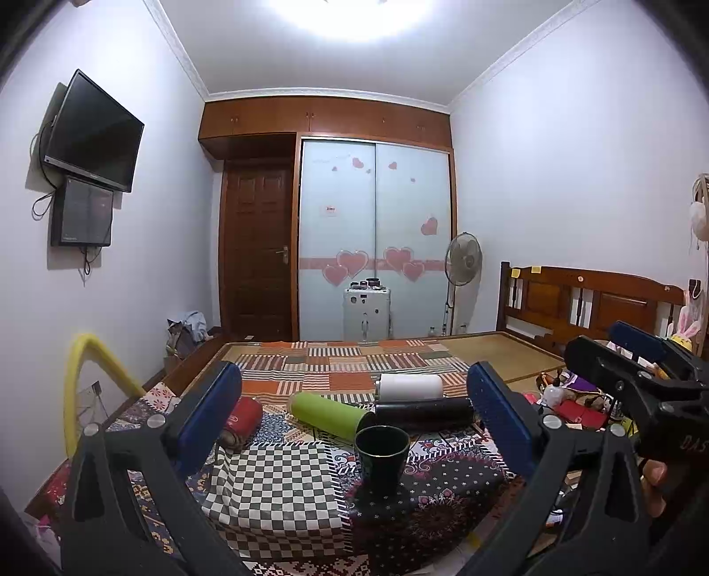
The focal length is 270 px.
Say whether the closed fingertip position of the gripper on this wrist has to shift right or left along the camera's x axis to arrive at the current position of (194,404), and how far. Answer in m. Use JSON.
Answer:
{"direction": "left", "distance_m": 0.055}

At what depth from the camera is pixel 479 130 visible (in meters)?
1.925

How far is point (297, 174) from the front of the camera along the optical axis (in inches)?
88.57

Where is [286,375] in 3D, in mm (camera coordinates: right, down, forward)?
(-302, 396, 1118)

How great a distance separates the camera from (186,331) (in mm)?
1751

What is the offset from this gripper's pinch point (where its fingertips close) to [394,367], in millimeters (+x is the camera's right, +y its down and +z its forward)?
(185, 353, 1116)

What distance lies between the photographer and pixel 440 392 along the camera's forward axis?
1.644 feet

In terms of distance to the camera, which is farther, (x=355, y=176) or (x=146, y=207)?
(x=355, y=176)

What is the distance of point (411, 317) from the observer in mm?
2537

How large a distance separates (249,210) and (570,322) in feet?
10.088

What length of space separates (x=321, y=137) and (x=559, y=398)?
100.35 inches

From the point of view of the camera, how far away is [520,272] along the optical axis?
159.4 cm

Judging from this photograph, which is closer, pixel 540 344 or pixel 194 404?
pixel 194 404

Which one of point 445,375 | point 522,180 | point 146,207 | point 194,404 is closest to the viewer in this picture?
point 194,404

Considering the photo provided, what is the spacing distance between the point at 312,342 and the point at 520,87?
2.289 meters

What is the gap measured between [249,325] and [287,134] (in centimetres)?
205.9

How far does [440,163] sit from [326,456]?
2.711 meters

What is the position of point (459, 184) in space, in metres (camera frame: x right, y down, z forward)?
(1.020, -0.992, 2.407)

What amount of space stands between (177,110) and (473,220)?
271.1 centimetres

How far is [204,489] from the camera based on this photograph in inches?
10.17

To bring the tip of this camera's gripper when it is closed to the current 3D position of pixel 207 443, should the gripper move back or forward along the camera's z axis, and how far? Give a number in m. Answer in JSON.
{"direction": "back", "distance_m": 0.059}

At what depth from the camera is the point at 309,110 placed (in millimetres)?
2186

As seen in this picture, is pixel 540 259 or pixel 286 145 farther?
pixel 286 145

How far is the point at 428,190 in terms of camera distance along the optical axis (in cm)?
246.0

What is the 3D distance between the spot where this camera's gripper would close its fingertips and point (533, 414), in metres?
0.086

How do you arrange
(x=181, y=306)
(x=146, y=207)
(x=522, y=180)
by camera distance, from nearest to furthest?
(x=146, y=207), (x=522, y=180), (x=181, y=306)

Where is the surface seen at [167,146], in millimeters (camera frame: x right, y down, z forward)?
(-1423, -1051, 1497)
